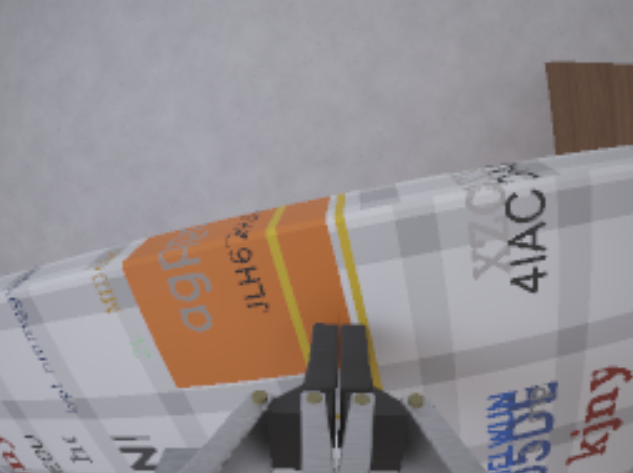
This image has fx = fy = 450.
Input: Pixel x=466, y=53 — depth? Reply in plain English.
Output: The depth is 0.760 metres.
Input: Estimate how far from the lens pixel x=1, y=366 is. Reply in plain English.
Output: It's 0.192 metres away.
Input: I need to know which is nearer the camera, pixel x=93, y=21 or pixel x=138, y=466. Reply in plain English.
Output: Pixel x=138, y=466 is nearer the lens.
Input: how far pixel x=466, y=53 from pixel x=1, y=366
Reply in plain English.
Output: That's roughly 0.832 metres.
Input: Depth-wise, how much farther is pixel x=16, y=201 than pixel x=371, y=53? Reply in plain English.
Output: The gap is 0.169 metres.
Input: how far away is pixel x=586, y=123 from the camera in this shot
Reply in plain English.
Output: The depth is 0.638 metres.
